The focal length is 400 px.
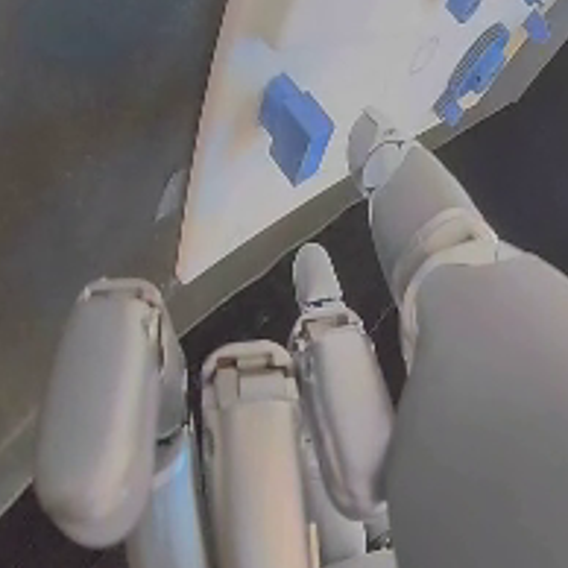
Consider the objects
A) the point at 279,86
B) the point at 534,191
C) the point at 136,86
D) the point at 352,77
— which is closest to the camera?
the point at 136,86

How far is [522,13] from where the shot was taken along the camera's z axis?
0.26m

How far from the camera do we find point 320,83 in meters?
0.15

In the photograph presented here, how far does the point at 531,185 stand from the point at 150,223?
1035 millimetres

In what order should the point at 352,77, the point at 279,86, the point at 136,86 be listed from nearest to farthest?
the point at 136,86 < the point at 279,86 < the point at 352,77

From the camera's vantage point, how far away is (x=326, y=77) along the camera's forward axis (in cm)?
15.2

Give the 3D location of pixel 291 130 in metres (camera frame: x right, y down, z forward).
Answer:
(0.001, -0.041, 0.131)

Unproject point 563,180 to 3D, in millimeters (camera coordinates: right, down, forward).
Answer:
(721, -240, 847)

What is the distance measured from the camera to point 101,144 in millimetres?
105

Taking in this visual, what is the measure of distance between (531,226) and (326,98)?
39.12 inches

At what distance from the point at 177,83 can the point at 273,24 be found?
3.0 centimetres

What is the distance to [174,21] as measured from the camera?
0.09 metres

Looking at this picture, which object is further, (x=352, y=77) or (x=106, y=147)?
(x=352, y=77)

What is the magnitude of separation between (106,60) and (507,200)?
1.06 m

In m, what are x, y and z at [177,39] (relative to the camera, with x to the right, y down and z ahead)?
(-0.030, -0.050, 0.098)

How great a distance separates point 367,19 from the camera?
13.0cm

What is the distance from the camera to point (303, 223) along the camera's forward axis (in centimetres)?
29.0

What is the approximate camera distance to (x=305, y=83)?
0.15 meters

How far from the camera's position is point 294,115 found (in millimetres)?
128

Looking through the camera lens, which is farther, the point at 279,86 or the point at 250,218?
the point at 250,218

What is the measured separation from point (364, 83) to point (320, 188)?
81 mm

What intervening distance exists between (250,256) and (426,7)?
15.6 centimetres
